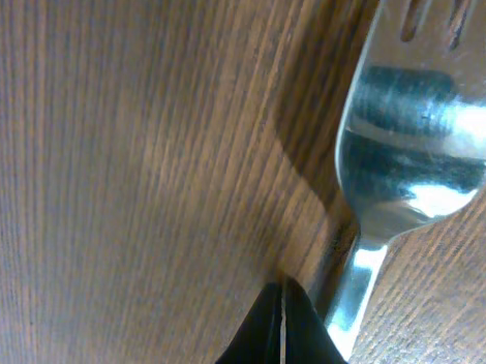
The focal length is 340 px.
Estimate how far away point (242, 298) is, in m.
0.100
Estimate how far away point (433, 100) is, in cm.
6.6
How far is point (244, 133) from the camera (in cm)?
8.1
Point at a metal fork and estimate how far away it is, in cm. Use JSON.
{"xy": [434, 101], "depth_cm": 6.6}
